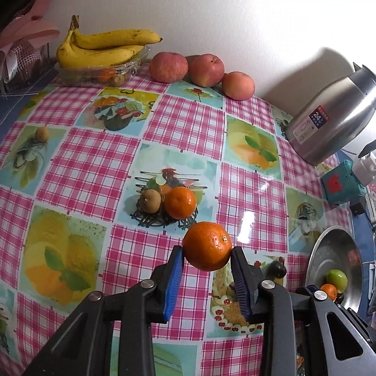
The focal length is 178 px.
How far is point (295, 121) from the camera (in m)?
0.334
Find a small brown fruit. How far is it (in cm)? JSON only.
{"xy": [150, 200], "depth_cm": 18.5}
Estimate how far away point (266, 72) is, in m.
0.320
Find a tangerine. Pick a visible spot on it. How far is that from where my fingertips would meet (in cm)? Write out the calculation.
Where the fingertips would meet: at (205, 249), depth ≈ 13.1 cm
Tangerine: at (207, 246), depth ≈ 11.4 cm
Ahead = object depth - fingertip depth = 11.4 - 13.1 = -1.7 cm
Right of the fingertips ≈ 0.2 cm
Down from the fingertips ≈ -0.7 cm
Total distance = sqrt(ahead^2 + right^2 + down^2) = sqrt((-1.7)^2 + 0.2^2 + (-0.7)^2) = 1.8 cm
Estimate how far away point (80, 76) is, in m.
0.214
